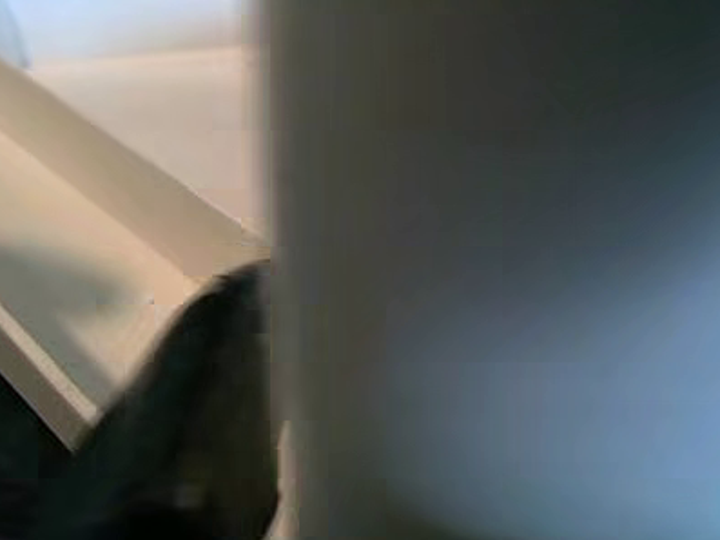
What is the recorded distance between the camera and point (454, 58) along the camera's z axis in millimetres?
49

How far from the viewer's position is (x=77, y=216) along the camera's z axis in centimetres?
19.9

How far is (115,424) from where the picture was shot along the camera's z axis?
6.7 centimetres

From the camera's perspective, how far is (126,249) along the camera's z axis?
18.6cm

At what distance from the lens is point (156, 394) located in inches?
2.67

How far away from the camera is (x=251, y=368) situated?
2.87 inches

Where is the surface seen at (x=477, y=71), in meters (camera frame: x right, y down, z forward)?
(0.008, -0.014, 0.049)

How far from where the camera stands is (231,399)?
7.0 centimetres

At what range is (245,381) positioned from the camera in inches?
2.84

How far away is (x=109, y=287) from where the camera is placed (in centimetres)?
17.1
